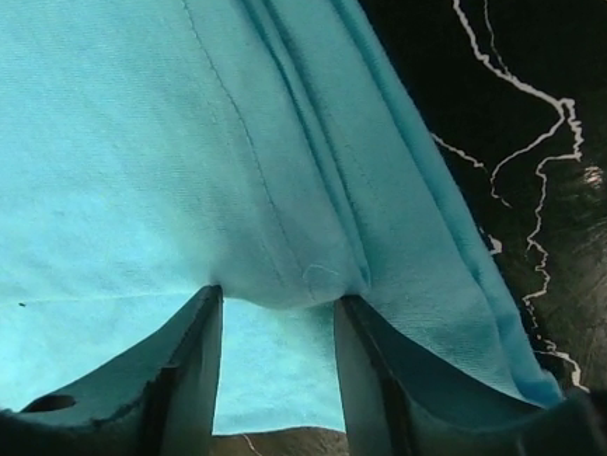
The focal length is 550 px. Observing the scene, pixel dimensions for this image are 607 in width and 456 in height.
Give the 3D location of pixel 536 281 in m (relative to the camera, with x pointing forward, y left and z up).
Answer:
(0.130, -0.054, -0.012)

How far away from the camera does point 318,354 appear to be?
0.549ft

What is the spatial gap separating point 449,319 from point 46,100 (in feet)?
0.380

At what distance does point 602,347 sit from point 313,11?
104 millimetres

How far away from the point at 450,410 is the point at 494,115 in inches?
2.46

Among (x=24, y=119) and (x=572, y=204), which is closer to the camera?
(x=572, y=204)

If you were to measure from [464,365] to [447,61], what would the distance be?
0.266 feet

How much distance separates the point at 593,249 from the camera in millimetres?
120

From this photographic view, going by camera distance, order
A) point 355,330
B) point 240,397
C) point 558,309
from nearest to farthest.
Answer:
point 355,330
point 558,309
point 240,397

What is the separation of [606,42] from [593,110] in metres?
0.012

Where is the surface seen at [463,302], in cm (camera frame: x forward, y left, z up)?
(13.7, -3.9, -1.8)

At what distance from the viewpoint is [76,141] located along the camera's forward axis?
14.0 cm

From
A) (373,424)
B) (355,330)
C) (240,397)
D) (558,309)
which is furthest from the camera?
(240,397)

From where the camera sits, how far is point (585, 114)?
10.4cm

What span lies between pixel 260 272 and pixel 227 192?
2.5 centimetres

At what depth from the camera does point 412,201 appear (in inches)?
4.91

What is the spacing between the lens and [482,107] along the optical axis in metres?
0.109

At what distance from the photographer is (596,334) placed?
134 mm

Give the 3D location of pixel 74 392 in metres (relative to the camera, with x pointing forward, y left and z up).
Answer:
(0.079, 0.034, -0.024)

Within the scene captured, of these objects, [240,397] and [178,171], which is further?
[240,397]

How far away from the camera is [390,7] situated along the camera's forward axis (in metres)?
0.103

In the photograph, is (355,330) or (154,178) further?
(154,178)

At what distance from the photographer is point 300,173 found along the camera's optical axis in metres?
0.126
